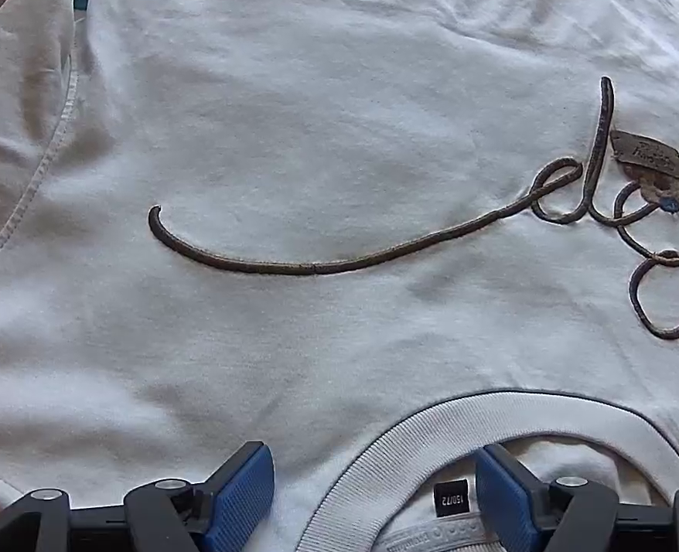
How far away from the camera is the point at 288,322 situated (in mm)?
193

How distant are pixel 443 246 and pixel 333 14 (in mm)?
149

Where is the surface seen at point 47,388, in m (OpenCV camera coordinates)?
(-0.087, 0.032, 0.153)

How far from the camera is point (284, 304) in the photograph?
19.6 centimetres

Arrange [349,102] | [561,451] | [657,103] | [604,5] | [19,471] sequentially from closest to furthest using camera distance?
[19,471] → [561,451] → [349,102] → [657,103] → [604,5]

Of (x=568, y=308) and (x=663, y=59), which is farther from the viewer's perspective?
(x=663, y=59)

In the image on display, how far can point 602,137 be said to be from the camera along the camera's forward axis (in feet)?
0.902

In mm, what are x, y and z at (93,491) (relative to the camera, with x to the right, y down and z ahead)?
(-69, 58, 142)

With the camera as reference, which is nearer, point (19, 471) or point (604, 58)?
point (19, 471)

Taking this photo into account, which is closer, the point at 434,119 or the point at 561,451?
the point at 561,451

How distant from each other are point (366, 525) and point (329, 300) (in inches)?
3.13

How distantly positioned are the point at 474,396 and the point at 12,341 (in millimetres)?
152

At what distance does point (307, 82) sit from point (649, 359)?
19.3 centimetres

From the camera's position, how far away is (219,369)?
179 mm

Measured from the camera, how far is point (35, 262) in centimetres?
18.2

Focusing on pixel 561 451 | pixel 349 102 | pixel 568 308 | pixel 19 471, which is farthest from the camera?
pixel 349 102

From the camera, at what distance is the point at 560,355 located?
0.667 ft

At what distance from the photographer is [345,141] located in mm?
241

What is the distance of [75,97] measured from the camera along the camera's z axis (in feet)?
0.739

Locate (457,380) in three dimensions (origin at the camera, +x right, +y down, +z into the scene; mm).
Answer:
(40, 35, 189)

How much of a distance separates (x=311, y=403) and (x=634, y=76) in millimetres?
288

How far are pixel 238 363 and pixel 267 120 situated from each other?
0.111 m

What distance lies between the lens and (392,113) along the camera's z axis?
0.254 meters
